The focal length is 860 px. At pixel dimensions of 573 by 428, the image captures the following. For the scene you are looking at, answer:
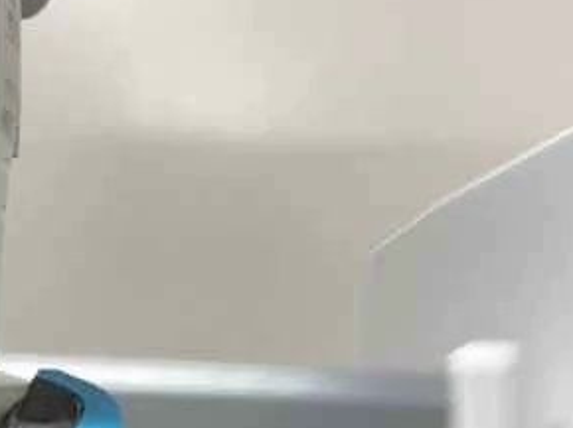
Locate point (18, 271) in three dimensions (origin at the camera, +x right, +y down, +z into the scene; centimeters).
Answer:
(-33.3, 7.0, 104.5)

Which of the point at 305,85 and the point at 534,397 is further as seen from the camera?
the point at 305,85

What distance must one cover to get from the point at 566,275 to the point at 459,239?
110 mm

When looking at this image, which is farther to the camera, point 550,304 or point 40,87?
point 40,87

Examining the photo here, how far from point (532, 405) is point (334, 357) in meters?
0.63

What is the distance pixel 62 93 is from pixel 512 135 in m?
0.54

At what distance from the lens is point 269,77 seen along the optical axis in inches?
41.39

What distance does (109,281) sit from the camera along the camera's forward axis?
3.355 feet

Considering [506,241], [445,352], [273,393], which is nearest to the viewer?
[273,393]

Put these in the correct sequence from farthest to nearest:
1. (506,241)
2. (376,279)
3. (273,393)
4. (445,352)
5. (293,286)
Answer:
1. (293,286)
2. (376,279)
3. (445,352)
4. (506,241)
5. (273,393)

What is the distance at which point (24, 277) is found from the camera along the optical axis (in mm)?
1042

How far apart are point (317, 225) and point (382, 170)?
0.314 feet

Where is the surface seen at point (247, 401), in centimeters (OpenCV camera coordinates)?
(-1.4, 6.9, 31.0)

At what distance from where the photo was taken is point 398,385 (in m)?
0.31

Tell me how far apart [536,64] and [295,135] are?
27.0 centimetres

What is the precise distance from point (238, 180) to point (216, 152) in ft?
0.15

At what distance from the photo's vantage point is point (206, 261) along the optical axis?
3.318 feet

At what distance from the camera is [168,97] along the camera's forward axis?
1.06 m

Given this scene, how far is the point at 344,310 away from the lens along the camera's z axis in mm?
977

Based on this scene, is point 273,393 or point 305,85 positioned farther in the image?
point 305,85

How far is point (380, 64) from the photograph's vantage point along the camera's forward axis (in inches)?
40.80

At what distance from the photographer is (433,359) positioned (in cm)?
45.3

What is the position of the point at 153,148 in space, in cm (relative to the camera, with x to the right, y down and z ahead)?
(-16.3, -8.0, 105.3)
